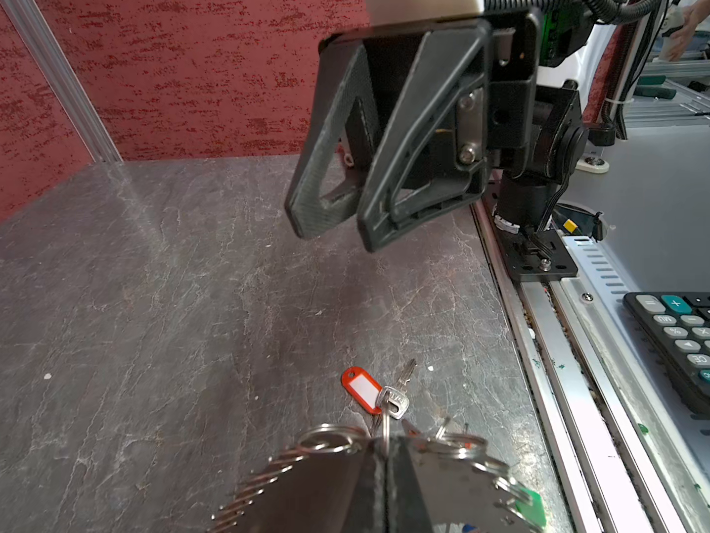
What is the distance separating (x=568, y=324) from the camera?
29.6cm

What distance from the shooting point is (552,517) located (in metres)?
0.197

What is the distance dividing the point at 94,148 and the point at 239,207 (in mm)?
441

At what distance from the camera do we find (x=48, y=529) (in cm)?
23.7

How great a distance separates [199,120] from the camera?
705mm

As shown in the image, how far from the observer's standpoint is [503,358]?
280mm

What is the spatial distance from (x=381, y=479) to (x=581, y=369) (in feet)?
0.880

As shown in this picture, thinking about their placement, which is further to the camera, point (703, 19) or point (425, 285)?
point (703, 19)

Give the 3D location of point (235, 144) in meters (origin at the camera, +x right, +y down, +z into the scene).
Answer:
(-0.245, -0.238, 0.728)

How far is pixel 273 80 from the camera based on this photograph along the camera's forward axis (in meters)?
0.641

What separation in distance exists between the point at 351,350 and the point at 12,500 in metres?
0.251

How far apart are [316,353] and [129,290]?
24.6 centimetres

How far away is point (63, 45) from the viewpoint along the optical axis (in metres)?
0.651

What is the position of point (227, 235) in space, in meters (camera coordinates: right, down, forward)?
(-0.169, -0.039, 0.470)

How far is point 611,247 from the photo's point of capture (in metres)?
0.362

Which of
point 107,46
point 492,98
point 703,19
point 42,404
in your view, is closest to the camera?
point 492,98

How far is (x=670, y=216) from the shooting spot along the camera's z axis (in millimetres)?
391

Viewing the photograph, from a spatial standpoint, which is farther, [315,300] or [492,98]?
[315,300]

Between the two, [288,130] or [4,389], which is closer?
[4,389]

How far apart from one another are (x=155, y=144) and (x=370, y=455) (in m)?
0.834

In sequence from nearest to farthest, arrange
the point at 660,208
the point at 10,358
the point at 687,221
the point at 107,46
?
the point at 10,358, the point at 687,221, the point at 660,208, the point at 107,46

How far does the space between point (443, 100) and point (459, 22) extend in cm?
3.5

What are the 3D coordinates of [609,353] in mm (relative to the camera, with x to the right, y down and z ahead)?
(219, 70, 266)
